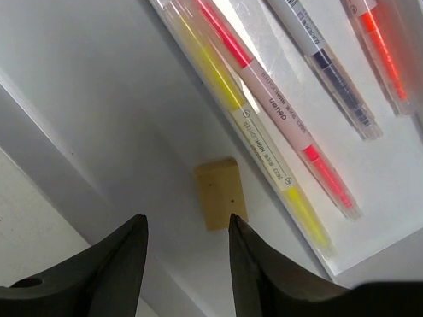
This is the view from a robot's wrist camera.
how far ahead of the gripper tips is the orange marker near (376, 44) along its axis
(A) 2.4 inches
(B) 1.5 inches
(A) 2.4 inches
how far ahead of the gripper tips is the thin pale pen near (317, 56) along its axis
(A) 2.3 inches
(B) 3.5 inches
(A) 2.3 inches
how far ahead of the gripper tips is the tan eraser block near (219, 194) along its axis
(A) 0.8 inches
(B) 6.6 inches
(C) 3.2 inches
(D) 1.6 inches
(A) 0.8 inches
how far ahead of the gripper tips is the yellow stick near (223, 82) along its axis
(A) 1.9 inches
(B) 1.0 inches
(A) 1.9 inches
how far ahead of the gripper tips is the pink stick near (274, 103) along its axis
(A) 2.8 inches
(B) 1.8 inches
(B) 1.8 inches
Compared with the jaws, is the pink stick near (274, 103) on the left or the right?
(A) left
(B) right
(B) right
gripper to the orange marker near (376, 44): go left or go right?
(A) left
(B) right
(B) right
